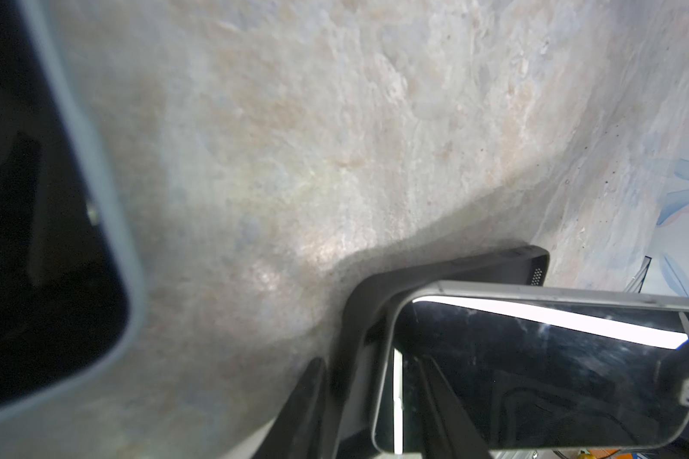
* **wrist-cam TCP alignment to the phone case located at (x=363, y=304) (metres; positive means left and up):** [0.001, 0.022]
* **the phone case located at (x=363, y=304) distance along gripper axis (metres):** 0.006
